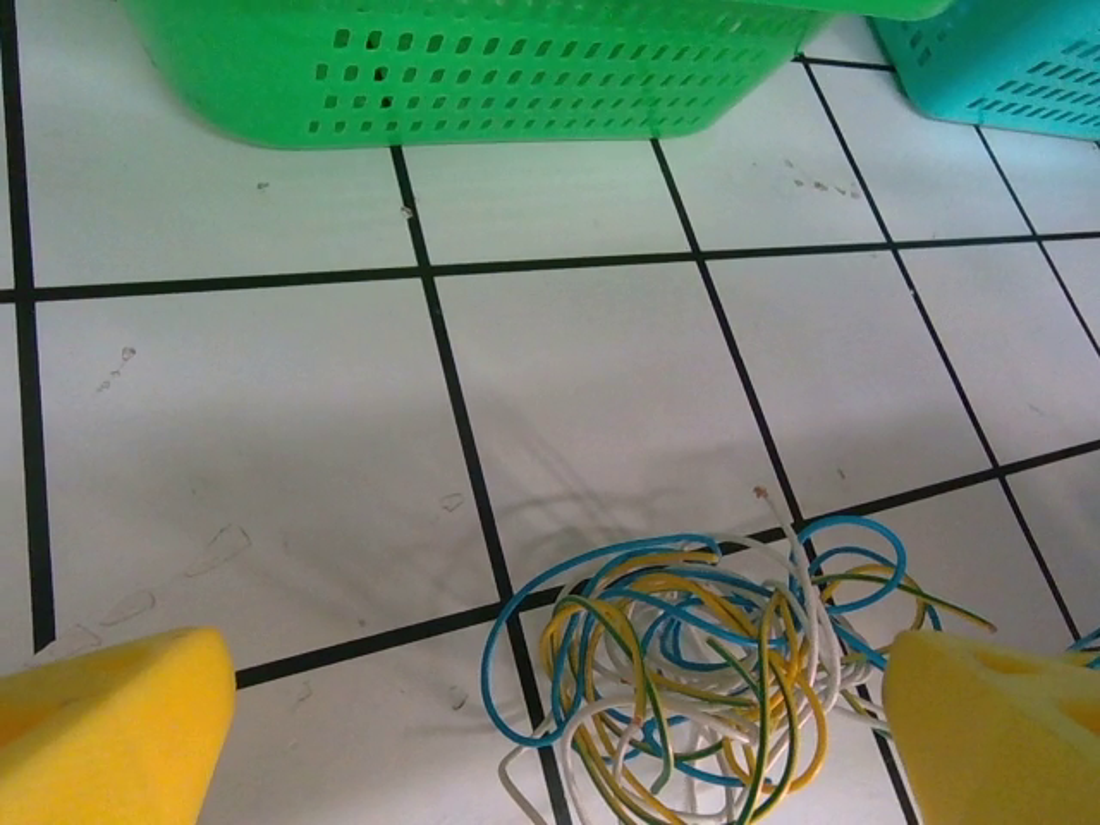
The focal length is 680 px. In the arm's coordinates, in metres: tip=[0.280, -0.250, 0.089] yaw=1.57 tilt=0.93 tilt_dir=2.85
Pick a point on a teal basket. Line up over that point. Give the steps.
Teal basket: at (1009, 64)
Going straight down, the gripper lands at: (433, 685)
Offset right in the image ≈ 0.215 m
Offset up in the image ≈ 0.243 m
Image right, in the arm's axes = (cos(yaw), sin(yaw)) = (cos(1.57), sin(1.57)) = (0.001, 1.000)
Image up, in the arm's axes = (-sin(yaw), cos(yaw)) = (-1.000, 0.001)
Move = offset right * image right + offset up * image up = 0.215 * (0.001, 1.000) + 0.243 * (-1.000, 0.001) = (-0.243, 0.215) m
Goal = tip + move = (0.280, -0.250) + (-0.243, 0.215) = (0.037, -0.035) m
Distance to move = sqrt((-0.243)^2 + 0.215^2) = 0.324 m
Lined up already (within 0.02 m)? 0.324 >= 0.02, so no
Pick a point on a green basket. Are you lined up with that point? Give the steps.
Green basket: at (284, 73)
Going straight down, the gripper lands at: (433, 685)
Offset right in the image ≈ -0.055 m
Offset up in the image ≈ 0.133 m
Image right, in the arm's axes = (cos(yaw), sin(yaw)) = (cos(1.57), sin(1.57)) = (0.001, 1.000)
Image up, in the arm's axes = (-sin(yaw), cos(yaw)) = (-1.000, 0.001)
Move = offset right * image right + offset up * image up = -0.055 * (0.001, 1.000) + 0.133 * (-1.000, 0.001) = (-0.133, -0.055) m
Goal = tip + move = (0.280, -0.250) + (-0.133, -0.055) = (0.147, -0.305) m
Distance to move = sqrt((-0.133)^2 + (-0.055)^2) = 0.144 m
Lined up (within 0.02 m)? 0.144 >= 0.02, so no
